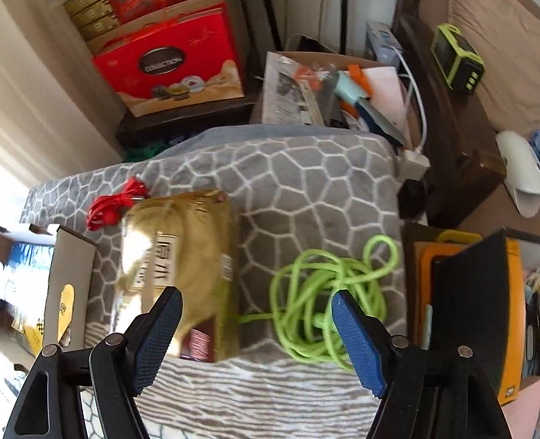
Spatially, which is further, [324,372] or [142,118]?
[142,118]

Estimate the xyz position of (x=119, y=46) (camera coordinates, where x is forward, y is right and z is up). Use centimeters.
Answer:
(36.2, -32.0, 38.2)

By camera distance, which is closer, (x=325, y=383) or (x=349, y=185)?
(x=325, y=383)

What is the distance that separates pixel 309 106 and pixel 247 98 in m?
0.162

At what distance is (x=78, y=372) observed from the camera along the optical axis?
0.159 feet

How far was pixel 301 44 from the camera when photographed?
0.710 meters

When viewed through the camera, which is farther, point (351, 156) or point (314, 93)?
point (314, 93)

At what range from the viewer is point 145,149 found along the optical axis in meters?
0.610

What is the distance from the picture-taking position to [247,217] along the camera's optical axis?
231mm

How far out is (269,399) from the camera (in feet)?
0.537

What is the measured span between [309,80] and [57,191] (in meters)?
0.571

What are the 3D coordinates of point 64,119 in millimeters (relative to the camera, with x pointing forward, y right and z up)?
(387, -473, 239)

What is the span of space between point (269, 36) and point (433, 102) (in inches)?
22.95

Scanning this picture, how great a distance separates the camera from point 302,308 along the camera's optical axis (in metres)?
0.180

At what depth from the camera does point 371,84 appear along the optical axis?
51.8 centimetres

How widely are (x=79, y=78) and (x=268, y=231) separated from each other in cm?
66.5

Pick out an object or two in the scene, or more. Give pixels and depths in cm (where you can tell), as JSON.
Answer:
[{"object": "cardboard box", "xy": [71, 275], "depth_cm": 18.8}, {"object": "grey honeycomb-patterned blanket", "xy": [303, 183], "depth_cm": 23.9}, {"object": "white slipper", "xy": [523, 175]}, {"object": "red gift box", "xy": [175, 67], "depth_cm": 45.3}, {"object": "dark wooden stand", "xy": [459, 147], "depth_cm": 28.4}]

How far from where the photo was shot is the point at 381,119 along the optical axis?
459 millimetres
